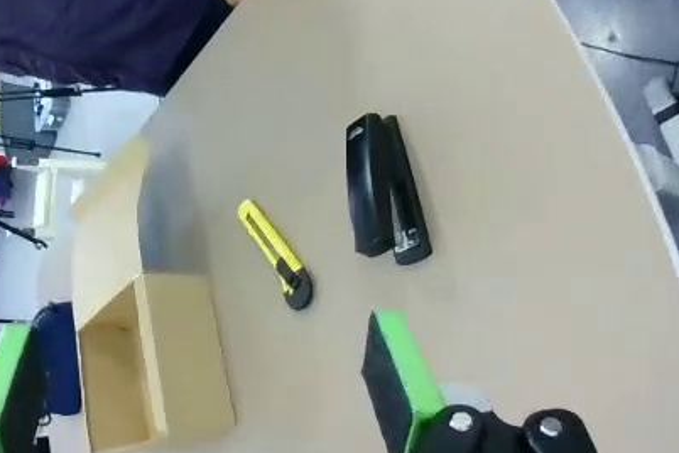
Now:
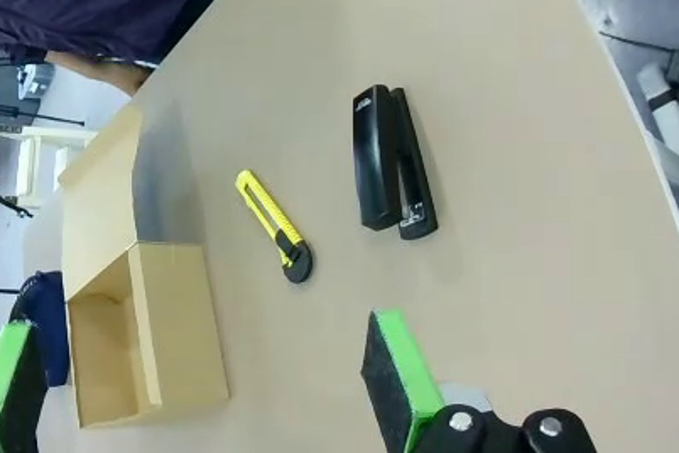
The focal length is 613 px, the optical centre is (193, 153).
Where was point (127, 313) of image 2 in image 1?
[135, 342]
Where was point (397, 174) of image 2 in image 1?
[390, 201]
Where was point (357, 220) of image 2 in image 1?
[352, 247]
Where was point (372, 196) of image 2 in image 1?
[365, 223]
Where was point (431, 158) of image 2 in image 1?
[424, 183]
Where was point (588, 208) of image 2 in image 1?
[577, 229]
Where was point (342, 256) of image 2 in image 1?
[340, 282]
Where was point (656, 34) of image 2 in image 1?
[661, 48]
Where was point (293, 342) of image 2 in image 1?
[295, 368]
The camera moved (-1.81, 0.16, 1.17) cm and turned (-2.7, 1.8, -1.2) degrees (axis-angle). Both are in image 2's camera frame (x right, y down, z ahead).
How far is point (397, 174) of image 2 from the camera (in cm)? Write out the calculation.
Same point in image 1: (390, 201)
Lens distortion: too large to triangulate
Estimated depth: about 43.6 cm
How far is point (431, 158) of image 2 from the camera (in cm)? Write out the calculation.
Same point in image 1: (424, 183)
Lens distortion: too large to triangulate
Estimated depth: about 44.6 cm
